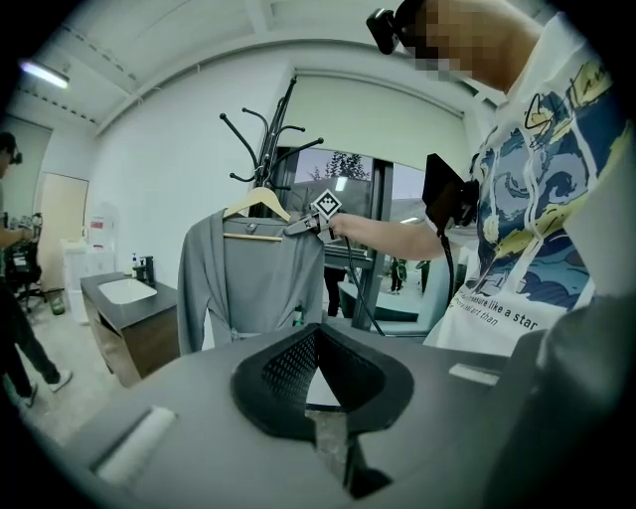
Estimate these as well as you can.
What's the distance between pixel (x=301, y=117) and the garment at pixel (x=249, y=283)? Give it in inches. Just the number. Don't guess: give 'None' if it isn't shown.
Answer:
43.3
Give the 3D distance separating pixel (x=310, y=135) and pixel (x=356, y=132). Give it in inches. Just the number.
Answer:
11.8
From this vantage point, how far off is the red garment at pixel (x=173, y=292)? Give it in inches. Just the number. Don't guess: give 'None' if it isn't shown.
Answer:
None
